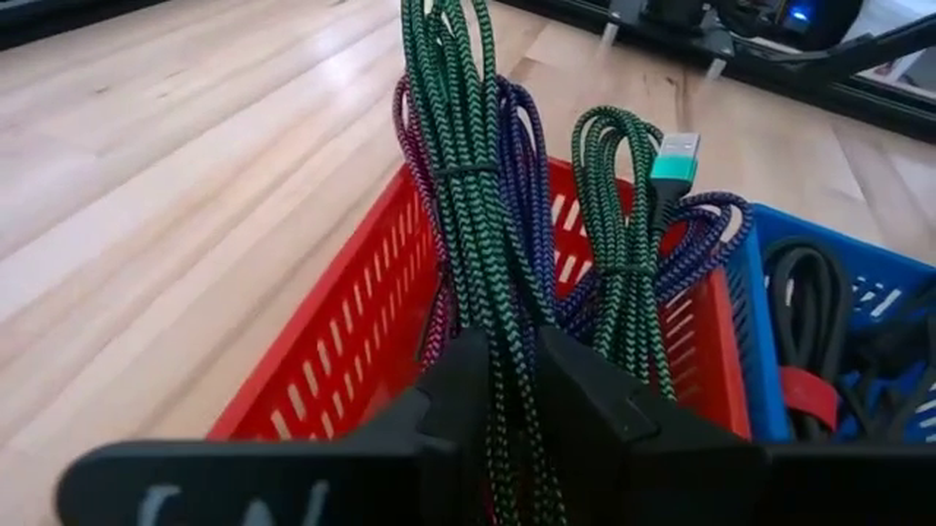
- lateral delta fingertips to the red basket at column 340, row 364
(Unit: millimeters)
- left by 48 mm
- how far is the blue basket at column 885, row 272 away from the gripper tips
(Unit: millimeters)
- 171 mm
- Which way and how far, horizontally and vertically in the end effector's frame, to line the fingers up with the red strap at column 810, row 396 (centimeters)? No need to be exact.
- right by 9 cm / down by 3 cm
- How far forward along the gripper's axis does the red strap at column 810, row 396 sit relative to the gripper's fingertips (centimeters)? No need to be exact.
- 2 cm
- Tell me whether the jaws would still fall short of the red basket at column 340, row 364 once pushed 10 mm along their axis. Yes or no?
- yes
